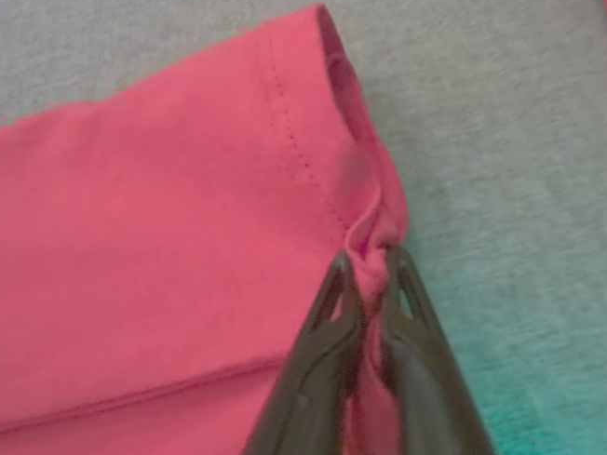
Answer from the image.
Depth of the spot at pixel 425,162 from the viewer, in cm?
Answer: Roughly 12.3 centimetres.
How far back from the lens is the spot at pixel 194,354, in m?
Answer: Roughly 0.112 metres.
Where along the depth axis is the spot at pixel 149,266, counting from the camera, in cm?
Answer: Roughly 12.4 centimetres.
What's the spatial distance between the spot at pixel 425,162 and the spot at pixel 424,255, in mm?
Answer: Roughly 27 millimetres.
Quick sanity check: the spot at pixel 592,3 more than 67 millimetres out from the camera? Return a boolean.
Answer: True
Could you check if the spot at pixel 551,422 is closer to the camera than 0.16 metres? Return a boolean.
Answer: True
